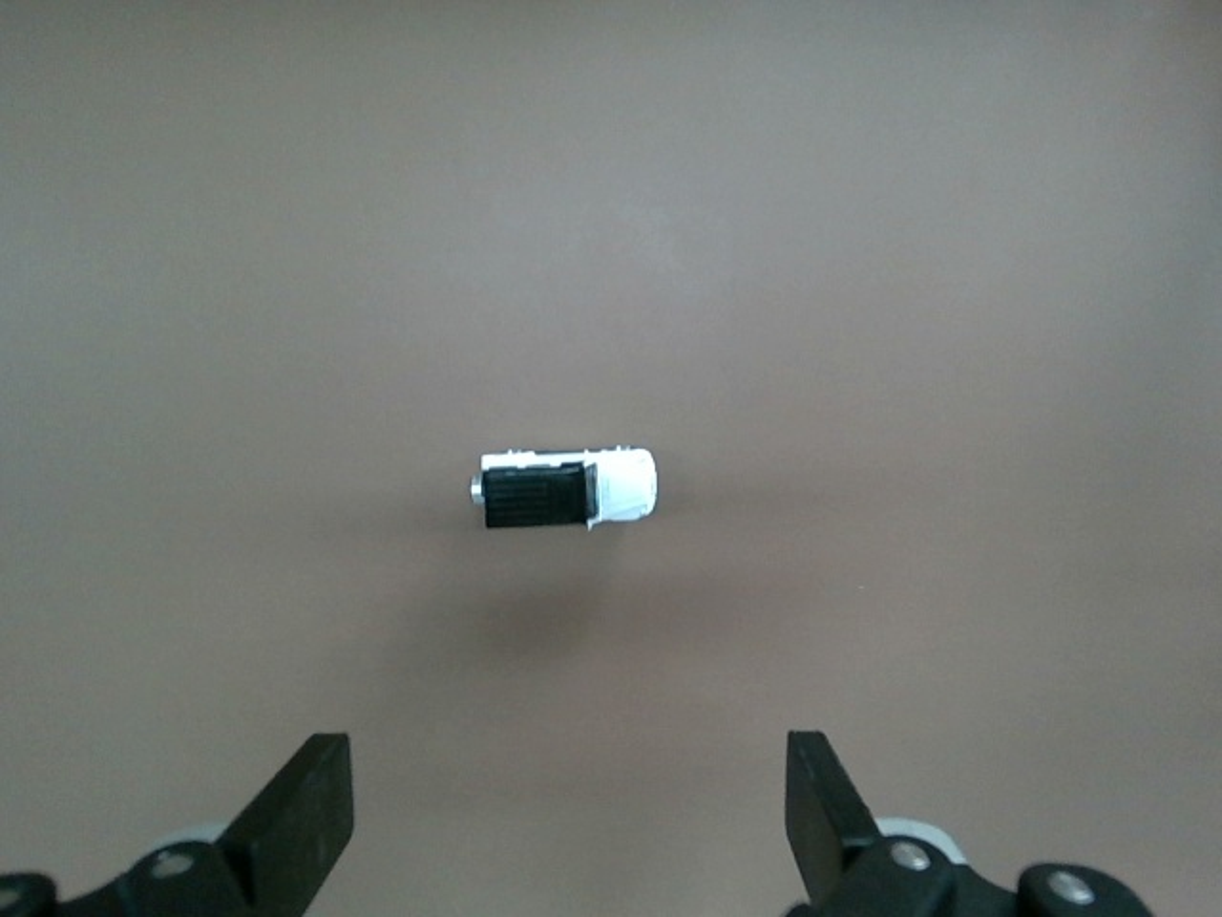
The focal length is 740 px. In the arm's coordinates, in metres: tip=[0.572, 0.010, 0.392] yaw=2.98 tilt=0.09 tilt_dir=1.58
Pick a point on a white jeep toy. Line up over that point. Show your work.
White jeep toy: pixel (568, 488)
Going straight down, the gripper lands at: (594, 467)
Gap right in the image ≈ -0.018 m
Gap up in the image ≈ -0.011 m
Image right, in the arm's axes = (cos(yaw), sin(yaw)) = (cos(2.98), sin(2.98)) = (-0.987, 0.161)
Image up, in the arm's axes = (-sin(yaw), cos(yaw)) = (-0.161, -0.987)
Move = gap right × image right + gap up × image up = -0.018 × (-0.987, 0.161) + (-0.011) × (-0.161, -0.987) = (0.020, 0.008) m
Target = tip + move = (0.572, 0.010) + (0.020, 0.008) = (0.592, 0.018) m
Length of the move = √(0.020² + 0.008²) = 0.022 m
Lined up before the move (within 0.02 m)? 0.022 ≥ 0.02, so no
